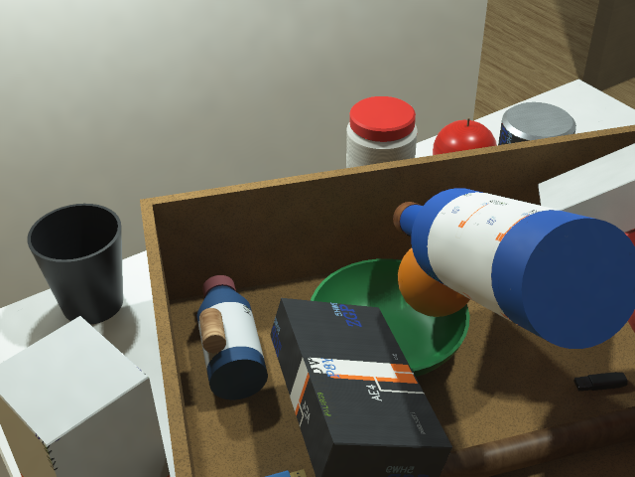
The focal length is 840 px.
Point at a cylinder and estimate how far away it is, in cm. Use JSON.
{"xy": [212, 330], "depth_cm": 68.3}
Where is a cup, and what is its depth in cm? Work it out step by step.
Pixel: (85, 276)
Endpoints: (61, 208), (115, 313)
Size in pixels = sqrt((115 - 61)**2 + (313 - 208)**2) = 118 px
Real size ~ 11.0 cm
Distance from the camera = focal length * real size / size in pixels = 840 * 11.0 / 118 = 78.3 cm
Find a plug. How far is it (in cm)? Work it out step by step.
Pixel: (601, 382)
Endpoints: (576, 384), (626, 378)
Size in pixels = sqrt((626 - 576)**2 + (384 - 378)**2) = 50 px
Real size ~ 4.3 cm
Distance from the camera = focal length * real size / size in pixels = 840 * 4.3 / 50 = 72.2 cm
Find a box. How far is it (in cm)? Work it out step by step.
Pixel: (355, 393)
Endpoints: (293, 408), (411, 370)
Size in pixels = sqrt((411 - 293)**2 + (408 - 370)**2) = 124 px
Real size ~ 9.5 cm
Distance from the camera = focal length * real size / size in pixels = 840 * 9.5 / 124 = 64.4 cm
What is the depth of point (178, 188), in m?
1.113
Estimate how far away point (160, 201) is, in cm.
74.0
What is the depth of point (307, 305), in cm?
67.8
